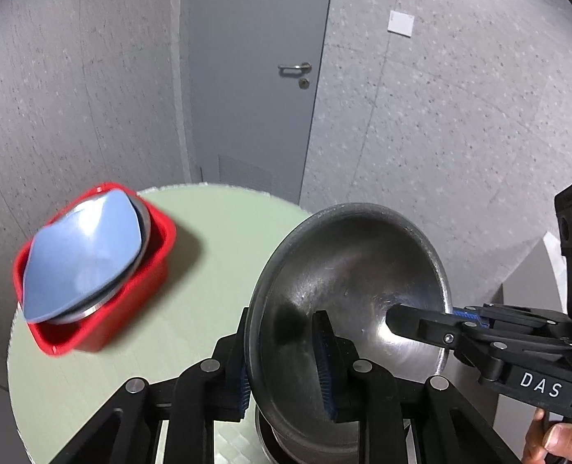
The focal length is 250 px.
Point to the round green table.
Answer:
[209, 261]

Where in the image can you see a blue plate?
(81, 253)

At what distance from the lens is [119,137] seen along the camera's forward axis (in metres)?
1.084

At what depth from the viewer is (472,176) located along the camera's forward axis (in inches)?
30.39

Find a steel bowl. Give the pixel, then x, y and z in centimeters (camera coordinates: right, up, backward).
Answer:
[349, 285], at (3.6, -3.1, -14.1)

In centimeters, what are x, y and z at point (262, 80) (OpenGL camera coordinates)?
(-11.2, 73.3, -106.6)

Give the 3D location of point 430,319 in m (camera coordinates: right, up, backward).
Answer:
(0.083, -0.049, -0.123)

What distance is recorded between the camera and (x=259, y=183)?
1.500 meters

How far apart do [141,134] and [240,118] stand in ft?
1.887

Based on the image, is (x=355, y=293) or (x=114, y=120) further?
(x=114, y=120)

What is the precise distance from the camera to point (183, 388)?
61 millimetres

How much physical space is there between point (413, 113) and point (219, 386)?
997mm

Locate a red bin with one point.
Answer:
(147, 268)

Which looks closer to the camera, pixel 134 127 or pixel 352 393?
pixel 352 393

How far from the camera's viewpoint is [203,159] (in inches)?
64.72

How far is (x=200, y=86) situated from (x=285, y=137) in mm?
635

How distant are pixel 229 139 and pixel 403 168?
973 millimetres

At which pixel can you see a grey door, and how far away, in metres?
(254, 67), 1.036 metres

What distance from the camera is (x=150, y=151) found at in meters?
1.324

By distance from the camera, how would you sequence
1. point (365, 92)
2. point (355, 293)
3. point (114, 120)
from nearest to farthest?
1. point (355, 293)
2. point (365, 92)
3. point (114, 120)

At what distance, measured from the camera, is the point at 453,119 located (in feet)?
2.303

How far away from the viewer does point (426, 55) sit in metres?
0.616
